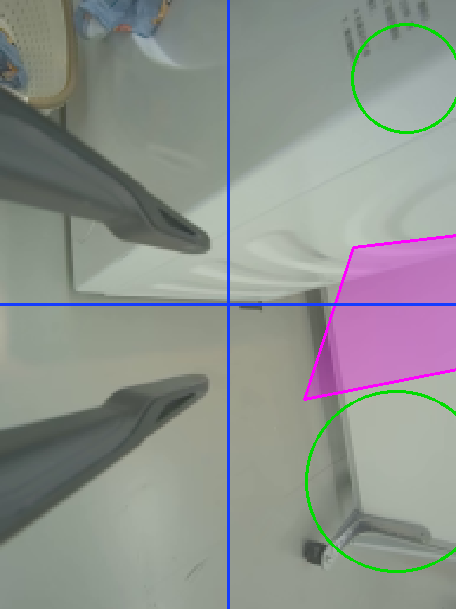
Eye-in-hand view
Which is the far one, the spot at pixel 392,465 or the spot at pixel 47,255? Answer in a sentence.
Comparing how far the spot at pixel 392,465 and the spot at pixel 47,255 are from the camera, the farther is the spot at pixel 392,465.
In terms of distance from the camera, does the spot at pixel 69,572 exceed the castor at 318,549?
No
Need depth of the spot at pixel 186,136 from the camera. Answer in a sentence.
In this image, the depth of the spot at pixel 186,136 is roughly 237 mm.
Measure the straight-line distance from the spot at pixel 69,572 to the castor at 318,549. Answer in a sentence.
The Euclidean distance from the spot at pixel 69,572 to the castor at 318,549 measures 533 mm.
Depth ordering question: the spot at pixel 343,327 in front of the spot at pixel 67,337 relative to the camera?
No
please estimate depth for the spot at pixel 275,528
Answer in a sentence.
The distance between the camera and the spot at pixel 275,528 comes out to 642 mm.
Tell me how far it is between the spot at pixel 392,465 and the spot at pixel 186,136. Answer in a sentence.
The distance from the spot at pixel 392,465 to the spot at pixel 186,136 is 791 mm.
